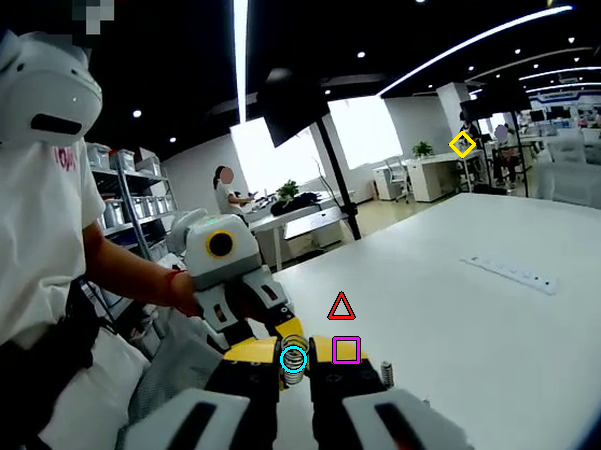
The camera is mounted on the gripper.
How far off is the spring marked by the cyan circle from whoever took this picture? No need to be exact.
100 mm
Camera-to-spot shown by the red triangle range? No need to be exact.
509 mm
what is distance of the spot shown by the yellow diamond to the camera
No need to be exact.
3370 mm
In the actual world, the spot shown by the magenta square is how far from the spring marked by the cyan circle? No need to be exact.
31 mm
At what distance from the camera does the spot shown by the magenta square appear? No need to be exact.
85 mm
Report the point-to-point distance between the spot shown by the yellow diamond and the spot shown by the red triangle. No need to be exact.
4541 mm
